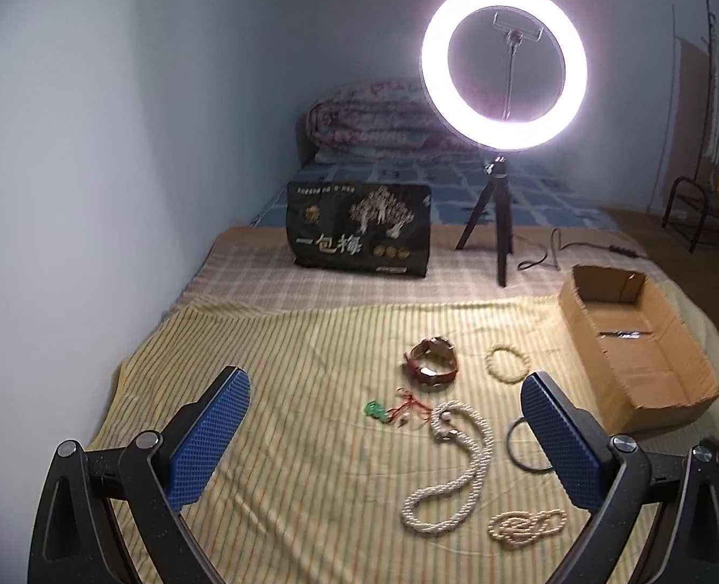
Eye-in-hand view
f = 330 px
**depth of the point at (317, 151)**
Depth: 116.2 cm.

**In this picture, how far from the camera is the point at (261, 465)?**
Around 28.0 cm.

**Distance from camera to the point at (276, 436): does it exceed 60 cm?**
nope

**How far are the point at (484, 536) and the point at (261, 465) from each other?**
It's about 21.7 cm.

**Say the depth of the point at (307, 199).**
Its depth is about 51.5 cm.

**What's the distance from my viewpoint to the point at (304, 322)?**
Approximately 44.5 cm.

